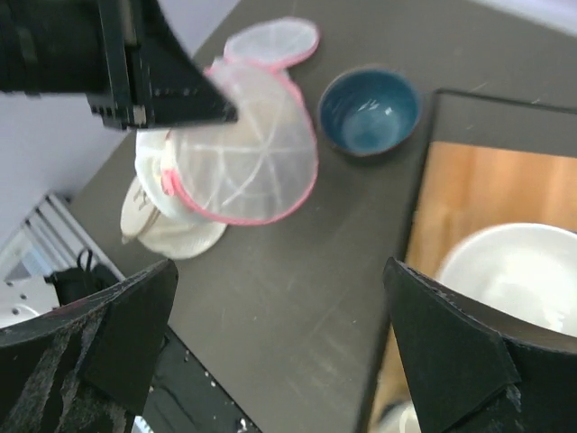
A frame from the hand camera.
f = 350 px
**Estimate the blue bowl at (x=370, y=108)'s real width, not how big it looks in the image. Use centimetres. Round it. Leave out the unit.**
13

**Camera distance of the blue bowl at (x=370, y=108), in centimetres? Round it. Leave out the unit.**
54

